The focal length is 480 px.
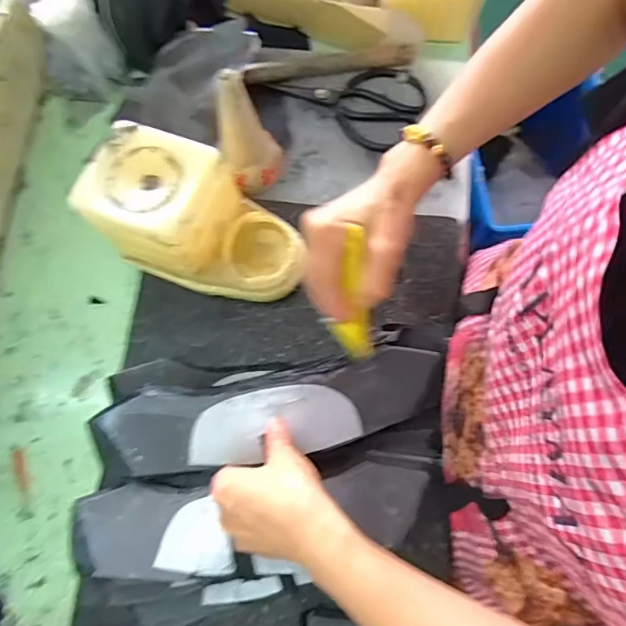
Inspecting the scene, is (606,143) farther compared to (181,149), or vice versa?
(181,149)

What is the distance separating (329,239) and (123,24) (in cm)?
41.9

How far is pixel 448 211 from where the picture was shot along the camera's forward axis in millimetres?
521

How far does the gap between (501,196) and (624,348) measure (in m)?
0.96

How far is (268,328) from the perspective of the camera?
1.604 feet

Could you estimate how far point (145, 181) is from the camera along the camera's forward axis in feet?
1.39

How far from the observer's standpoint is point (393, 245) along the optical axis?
348 millimetres

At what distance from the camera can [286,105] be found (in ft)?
1.83

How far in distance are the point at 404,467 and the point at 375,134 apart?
35.9 cm

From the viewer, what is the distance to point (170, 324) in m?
0.49

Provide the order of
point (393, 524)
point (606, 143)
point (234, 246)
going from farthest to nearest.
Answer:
point (234, 246) → point (393, 524) → point (606, 143)

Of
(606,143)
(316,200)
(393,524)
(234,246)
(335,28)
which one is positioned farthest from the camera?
(335,28)

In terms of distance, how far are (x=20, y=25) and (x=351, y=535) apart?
2.048ft

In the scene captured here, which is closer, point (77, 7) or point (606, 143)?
point (606, 143)

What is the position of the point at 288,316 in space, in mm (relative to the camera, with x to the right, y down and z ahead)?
(-25, 3, 491)

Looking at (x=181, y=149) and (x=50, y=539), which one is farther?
(x=50, y=539)

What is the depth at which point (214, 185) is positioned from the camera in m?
0.42

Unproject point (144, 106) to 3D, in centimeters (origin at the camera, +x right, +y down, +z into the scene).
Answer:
(-20.7, -25.3, 58.3)

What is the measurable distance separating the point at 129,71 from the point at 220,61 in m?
0.15

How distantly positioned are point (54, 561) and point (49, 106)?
20.46 inches

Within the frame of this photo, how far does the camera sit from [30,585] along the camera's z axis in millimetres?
462

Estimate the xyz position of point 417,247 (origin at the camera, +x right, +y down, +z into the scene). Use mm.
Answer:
(110, -69, 505)

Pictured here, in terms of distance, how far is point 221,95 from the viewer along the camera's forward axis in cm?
40.2
